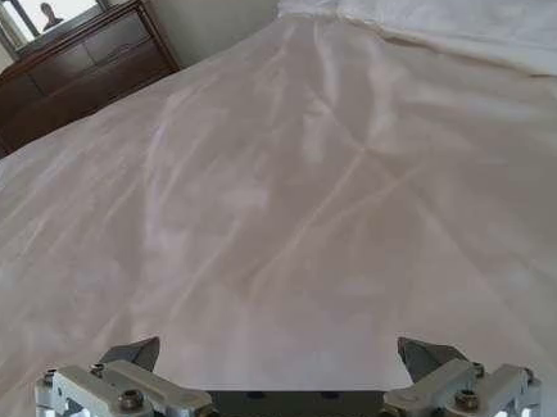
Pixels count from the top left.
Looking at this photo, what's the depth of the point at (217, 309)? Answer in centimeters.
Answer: 34.9 cm
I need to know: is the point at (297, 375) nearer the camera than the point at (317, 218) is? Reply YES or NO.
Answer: YES
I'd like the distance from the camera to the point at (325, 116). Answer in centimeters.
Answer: 56.5 cm
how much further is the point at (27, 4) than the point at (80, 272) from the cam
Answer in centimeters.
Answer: 253.6 cm
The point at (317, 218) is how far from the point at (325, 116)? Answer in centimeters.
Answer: 21.2 cm
